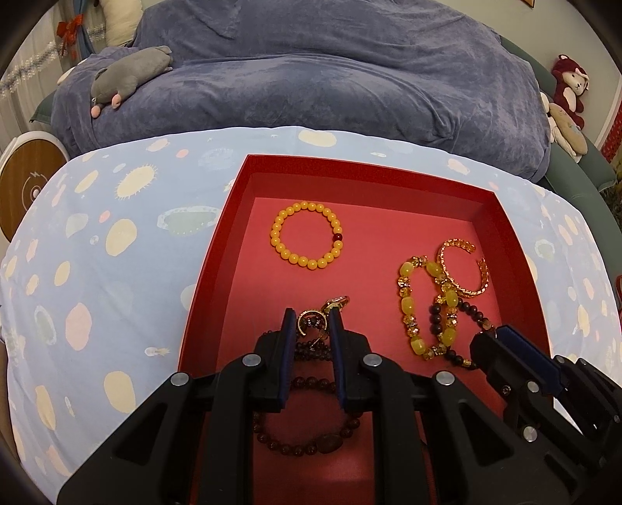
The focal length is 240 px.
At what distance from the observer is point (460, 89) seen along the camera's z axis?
2.238 feet

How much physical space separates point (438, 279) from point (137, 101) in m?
1.00

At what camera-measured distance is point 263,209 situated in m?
0.21

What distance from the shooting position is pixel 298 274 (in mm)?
179

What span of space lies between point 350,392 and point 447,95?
3.204 ft

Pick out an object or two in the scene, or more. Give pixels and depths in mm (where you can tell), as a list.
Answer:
- gold hoop earring (310, 321)
- red tray (389, 171): 185 mm

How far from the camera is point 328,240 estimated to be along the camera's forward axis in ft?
0.65

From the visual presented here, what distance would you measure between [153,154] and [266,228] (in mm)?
236

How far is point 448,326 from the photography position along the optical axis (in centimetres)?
15.0

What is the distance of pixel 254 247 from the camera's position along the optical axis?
0.19 m

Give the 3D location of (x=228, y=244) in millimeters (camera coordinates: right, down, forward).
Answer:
(-57, -5, 159)

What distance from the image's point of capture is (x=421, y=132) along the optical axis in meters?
0.65

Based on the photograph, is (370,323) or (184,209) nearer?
(370,323)

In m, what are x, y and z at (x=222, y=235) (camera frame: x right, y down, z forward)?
(-0.057, -0.011, 0.147)

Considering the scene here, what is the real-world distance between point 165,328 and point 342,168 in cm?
18.8

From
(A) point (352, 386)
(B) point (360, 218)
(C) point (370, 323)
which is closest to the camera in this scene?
(A) point (352, 386)

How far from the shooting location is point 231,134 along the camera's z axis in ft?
0.96

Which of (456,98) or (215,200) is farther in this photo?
(456,98)
